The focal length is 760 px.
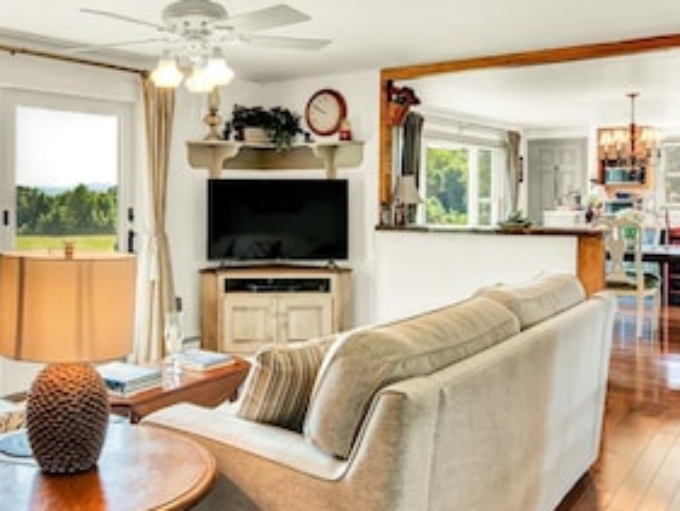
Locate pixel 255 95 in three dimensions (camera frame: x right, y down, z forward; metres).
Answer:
(-0.73, -1.36, 6.34)

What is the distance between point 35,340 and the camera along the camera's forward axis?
1.71 m

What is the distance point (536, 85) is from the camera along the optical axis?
23.5 ft

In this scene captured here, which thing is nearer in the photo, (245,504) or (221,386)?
(245,504)

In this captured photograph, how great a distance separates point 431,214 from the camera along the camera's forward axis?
31.6ft

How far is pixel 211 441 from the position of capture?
2083 mm

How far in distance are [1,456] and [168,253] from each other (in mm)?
3632

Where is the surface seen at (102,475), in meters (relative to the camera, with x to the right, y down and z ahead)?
(-0.57, 0.52, 1.79)

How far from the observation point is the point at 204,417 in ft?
7.24

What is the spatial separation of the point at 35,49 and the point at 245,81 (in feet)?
7.07

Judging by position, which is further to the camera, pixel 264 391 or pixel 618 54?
pixel 618 54

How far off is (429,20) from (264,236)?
228 centimetres

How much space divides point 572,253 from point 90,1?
3259mm

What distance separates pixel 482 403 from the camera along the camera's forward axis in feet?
7.34

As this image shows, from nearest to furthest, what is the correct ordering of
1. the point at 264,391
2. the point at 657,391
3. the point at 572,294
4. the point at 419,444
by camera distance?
1. the point at 419,444
2. the point at 264,391
3. the point at 572,294
4. the point at 657,391

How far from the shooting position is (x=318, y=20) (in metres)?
4.24

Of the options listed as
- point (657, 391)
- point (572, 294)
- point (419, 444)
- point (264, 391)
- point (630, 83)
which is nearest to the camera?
point (419, 444)

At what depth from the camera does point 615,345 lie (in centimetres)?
671

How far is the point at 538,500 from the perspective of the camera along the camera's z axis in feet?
9.60

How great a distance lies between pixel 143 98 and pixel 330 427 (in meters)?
3.83

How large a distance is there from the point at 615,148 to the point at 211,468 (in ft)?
32.9

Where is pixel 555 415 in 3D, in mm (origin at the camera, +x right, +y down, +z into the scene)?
(744, 561, 2945)

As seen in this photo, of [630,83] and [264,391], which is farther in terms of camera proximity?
[630,83]
